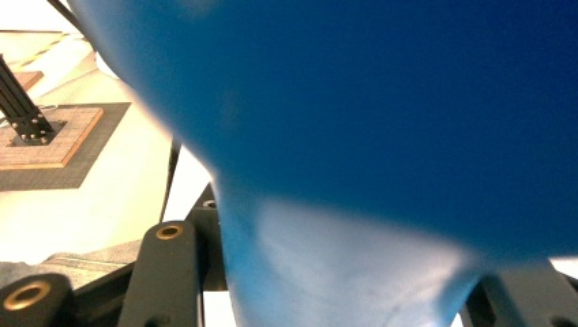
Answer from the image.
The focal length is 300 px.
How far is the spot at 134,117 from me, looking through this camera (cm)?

142.7 cm.

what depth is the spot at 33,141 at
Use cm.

127.1 cm.

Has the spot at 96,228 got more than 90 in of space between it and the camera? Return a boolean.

False

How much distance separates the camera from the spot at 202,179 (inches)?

9.8 in.

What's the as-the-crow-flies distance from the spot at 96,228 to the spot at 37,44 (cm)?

195.6 cm.

